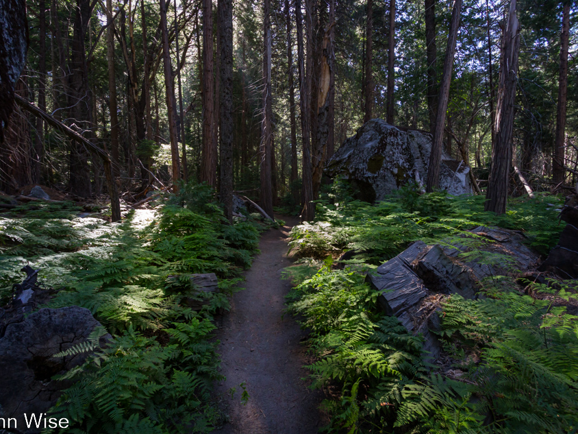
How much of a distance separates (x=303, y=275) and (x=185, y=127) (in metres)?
25.2

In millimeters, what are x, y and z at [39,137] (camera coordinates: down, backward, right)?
(-1323, -4671, -4161)

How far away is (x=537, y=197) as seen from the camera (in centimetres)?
829

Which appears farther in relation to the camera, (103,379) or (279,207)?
(279,207)

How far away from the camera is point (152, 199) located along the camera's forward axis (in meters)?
12.7

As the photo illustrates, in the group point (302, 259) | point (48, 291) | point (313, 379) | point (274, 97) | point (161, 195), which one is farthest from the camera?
point (274, 97)

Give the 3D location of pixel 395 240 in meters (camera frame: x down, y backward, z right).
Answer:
(0.48, -5.93, 2.13)

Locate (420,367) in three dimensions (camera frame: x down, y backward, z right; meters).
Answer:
(1.64, -3.23, 1.43)

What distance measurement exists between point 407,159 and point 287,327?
812 cm

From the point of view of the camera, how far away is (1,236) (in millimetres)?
4477

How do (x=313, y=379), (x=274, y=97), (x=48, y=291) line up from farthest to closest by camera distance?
(x=274, y=97) → (x=313, y=379) → (x=48, y=291)

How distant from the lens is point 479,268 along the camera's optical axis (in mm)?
4592

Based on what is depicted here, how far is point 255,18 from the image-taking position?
17.7 meters

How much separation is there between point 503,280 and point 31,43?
23.6m

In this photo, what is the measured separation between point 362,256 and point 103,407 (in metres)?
4.57

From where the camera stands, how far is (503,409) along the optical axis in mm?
2424

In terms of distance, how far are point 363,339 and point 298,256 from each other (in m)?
4.56

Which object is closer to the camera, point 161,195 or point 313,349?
point 313,349

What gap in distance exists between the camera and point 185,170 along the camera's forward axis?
14128mm

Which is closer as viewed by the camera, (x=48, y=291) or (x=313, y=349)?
(x=48, y=291)

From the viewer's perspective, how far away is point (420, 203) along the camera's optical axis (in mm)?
7846

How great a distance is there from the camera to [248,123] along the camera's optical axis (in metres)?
26.9

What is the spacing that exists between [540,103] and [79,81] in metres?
24.2
